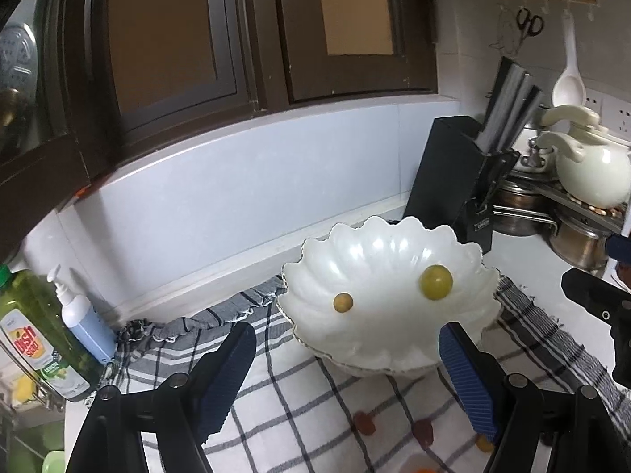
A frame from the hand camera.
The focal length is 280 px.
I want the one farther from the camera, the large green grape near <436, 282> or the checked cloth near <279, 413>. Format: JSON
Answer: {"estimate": "large green grape"}
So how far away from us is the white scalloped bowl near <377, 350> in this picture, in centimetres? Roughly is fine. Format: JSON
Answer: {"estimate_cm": 31}
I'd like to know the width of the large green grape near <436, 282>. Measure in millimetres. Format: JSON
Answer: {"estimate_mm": 47}
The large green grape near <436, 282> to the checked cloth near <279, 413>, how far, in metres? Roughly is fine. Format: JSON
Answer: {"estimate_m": 0.25}
